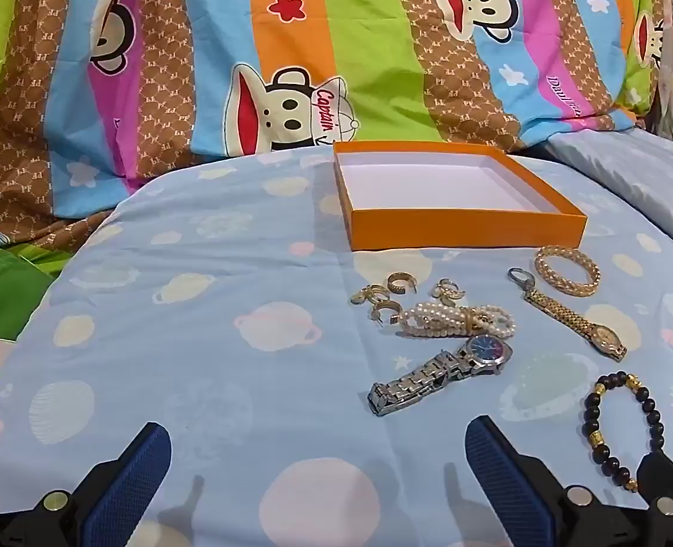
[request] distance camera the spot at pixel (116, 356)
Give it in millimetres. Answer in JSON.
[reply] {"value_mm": 184}
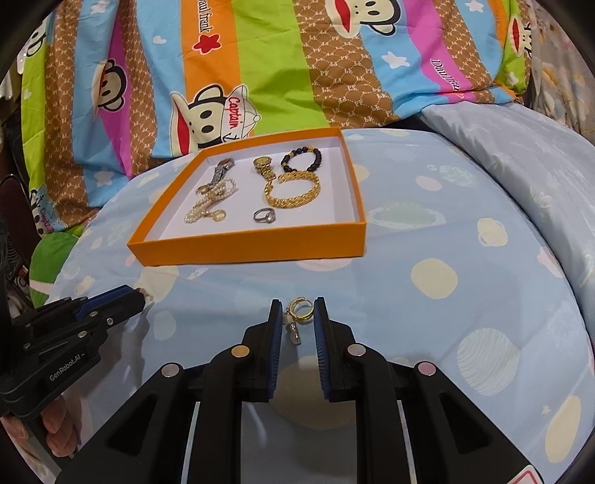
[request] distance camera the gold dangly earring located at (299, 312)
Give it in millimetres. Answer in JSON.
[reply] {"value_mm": 137}
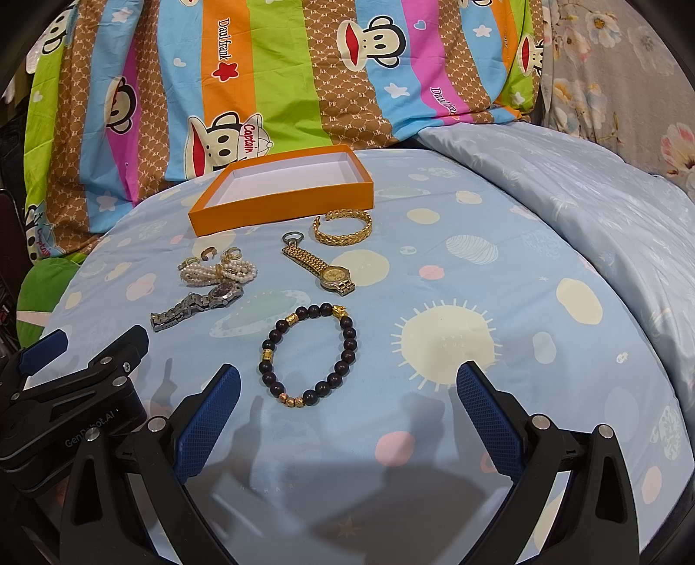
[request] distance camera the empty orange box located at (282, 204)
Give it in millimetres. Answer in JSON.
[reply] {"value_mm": 263}
